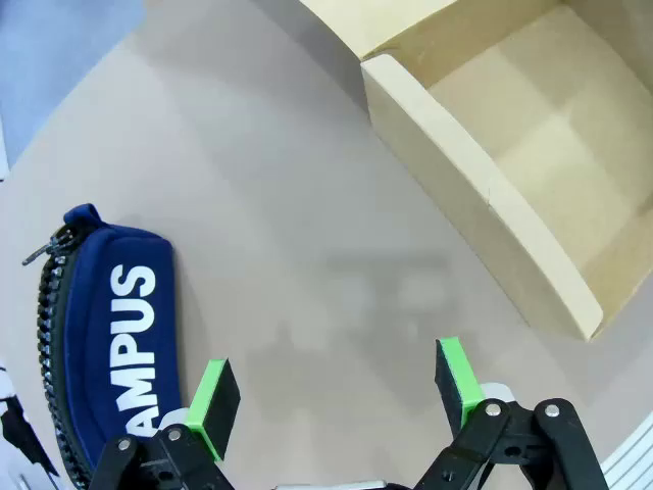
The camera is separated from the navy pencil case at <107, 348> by 8 inches.
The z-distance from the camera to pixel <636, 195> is 9 inches.
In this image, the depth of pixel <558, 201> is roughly 9 inches.
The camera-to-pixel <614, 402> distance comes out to 8 inches.
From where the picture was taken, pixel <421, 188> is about 10 inches away.
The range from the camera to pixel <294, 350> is 10 inches.
